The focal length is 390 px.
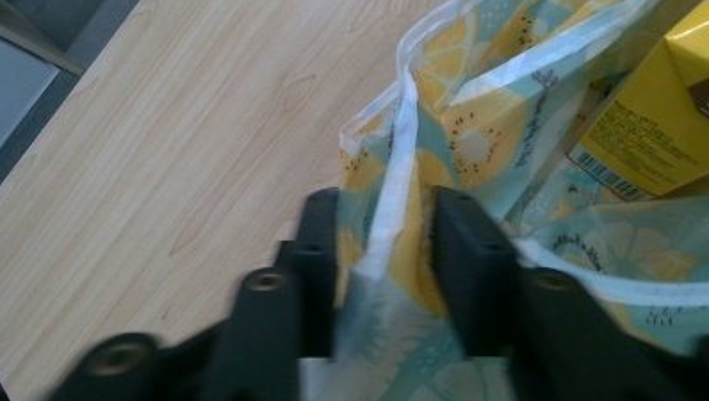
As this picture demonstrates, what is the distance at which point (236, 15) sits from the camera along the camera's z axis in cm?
29.1

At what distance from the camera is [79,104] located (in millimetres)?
319

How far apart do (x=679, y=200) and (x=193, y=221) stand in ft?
0.886

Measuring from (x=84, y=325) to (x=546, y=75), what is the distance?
32.8 cm

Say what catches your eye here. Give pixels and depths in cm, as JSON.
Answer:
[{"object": "carton", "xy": [670, 98], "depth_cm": 12.1}]

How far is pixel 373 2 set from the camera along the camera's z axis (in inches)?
10.20

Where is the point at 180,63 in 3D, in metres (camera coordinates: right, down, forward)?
(-0.136, -0.107, 0.297)

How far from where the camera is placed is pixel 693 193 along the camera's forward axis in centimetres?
16.7

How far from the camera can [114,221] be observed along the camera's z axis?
0.931 ft

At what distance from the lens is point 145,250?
0.271m

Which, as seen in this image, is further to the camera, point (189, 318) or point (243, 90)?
point (243, 90)

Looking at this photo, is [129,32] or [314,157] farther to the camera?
[129,32]

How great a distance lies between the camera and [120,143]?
298 mm

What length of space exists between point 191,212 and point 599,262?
0.245 meters

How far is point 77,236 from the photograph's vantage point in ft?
0.955

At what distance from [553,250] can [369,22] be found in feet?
0.592

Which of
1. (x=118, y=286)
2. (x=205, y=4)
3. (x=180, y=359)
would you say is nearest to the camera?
(x=180, y=359)

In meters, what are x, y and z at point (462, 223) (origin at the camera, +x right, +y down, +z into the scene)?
(0.024, 0.005, 0.086)
